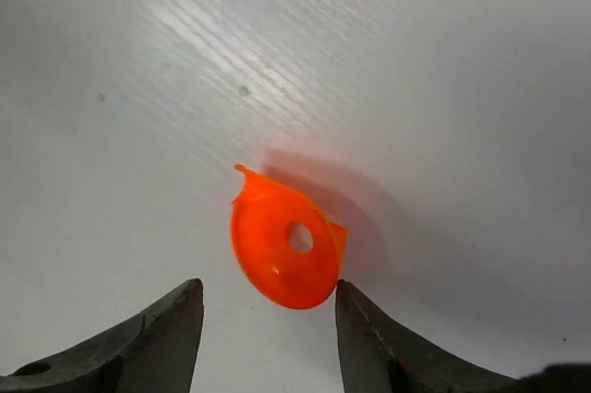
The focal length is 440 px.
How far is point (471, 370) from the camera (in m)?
0.075
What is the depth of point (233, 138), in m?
0.165
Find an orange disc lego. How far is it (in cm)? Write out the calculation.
Location: (294, 277)
Edge pixels: (231, 221), (337, 270)
Apparent size = √((337 - 231)² + (270 - 221)²) = 117 px
Physical size ≈ 4.3 cm
Depth = focal length × physical size / apparent size = 440 × 4.3 / 117 = 16.2 cm
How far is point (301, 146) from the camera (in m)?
0.158
